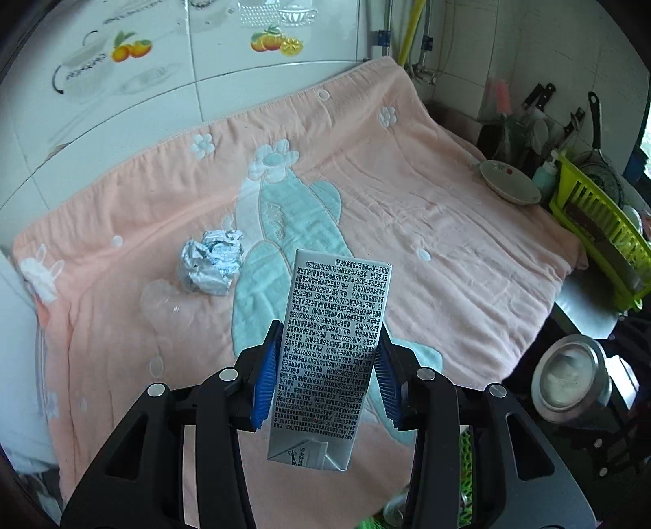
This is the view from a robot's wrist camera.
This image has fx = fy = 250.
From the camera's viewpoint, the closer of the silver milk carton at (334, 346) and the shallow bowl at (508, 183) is the silver milk carton.
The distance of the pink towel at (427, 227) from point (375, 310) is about 33.3 cm.
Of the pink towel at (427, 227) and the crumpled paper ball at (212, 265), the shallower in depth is the crumpled paper ball.
